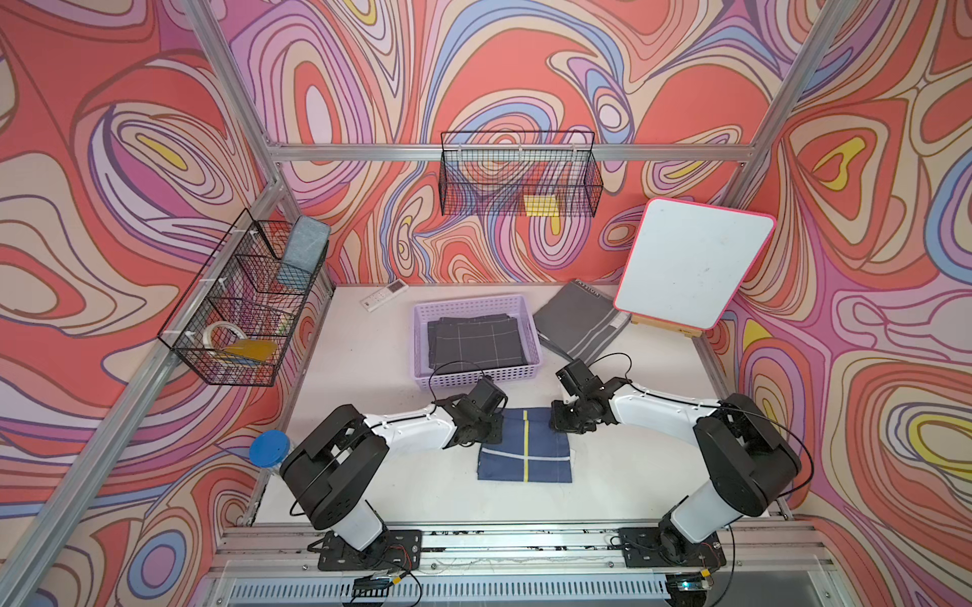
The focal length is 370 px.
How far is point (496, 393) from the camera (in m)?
0.728
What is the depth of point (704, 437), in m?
0.467
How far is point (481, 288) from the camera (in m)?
1.251
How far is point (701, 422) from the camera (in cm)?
50.0
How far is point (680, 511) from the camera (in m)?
0.629
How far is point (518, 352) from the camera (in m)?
1.025
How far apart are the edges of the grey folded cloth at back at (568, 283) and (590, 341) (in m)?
0.224
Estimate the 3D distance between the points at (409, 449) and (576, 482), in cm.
46.6
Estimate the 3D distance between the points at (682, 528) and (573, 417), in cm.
26.4
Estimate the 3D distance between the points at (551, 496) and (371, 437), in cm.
50.9
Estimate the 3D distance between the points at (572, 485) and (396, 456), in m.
0.484
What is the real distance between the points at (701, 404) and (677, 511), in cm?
24.6
